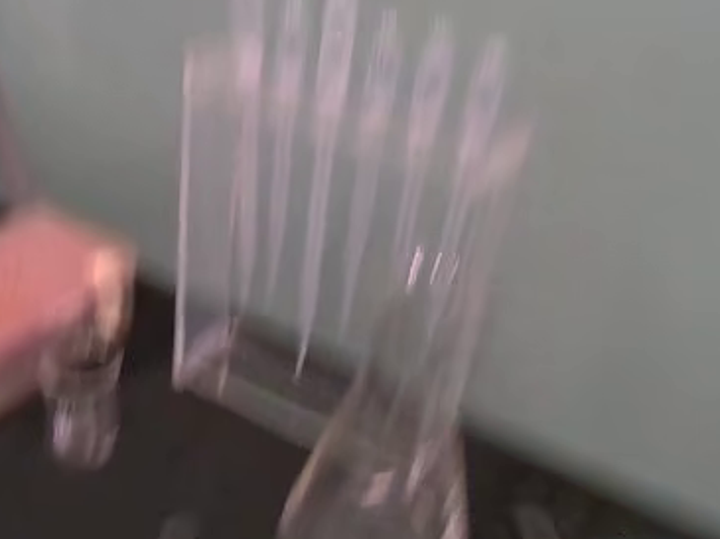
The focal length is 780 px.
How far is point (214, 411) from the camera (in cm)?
43.2
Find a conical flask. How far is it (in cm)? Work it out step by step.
Position in the image: (373, 524)
Opposite edges: (332, 418), (464, 484)
Size in pixels = √((464 − 332)² + (484 − 418)²) = 148 px
Actual size ≈ 6.4 cm
Distance from the camera = focal length × actual size ÷ size in pixels = 780 × 6.4 ÷ 148 = 33.7 cm
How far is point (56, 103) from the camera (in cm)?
90.3
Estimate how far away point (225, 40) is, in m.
0.745
